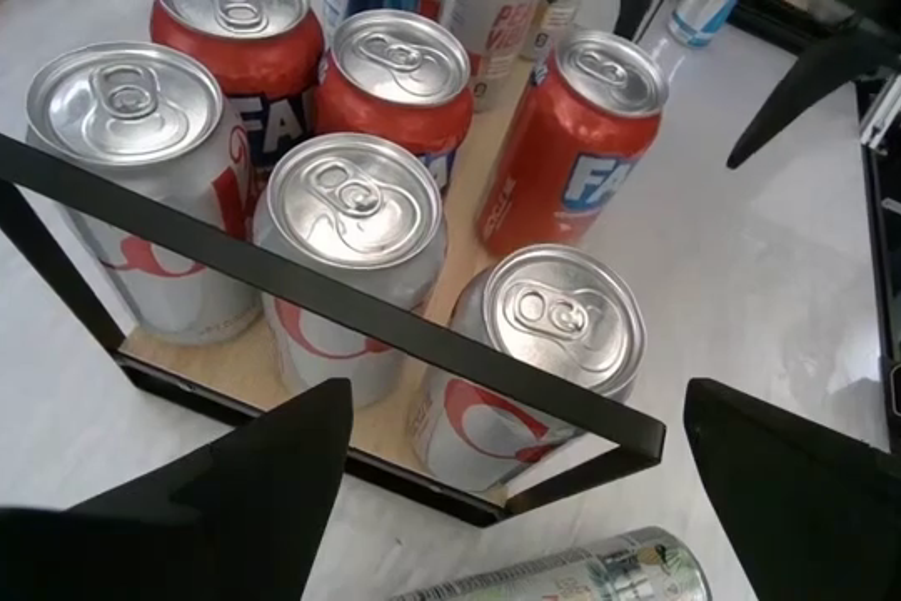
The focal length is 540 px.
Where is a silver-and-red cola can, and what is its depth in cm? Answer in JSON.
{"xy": [548, 308], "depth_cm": 17.0}
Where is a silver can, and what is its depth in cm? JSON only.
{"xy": [132, 116], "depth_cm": 16.4}
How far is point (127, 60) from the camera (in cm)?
17.3
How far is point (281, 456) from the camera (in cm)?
7.5
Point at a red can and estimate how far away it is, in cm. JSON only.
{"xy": [391, 92], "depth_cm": 19.9}
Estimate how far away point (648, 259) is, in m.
0.415
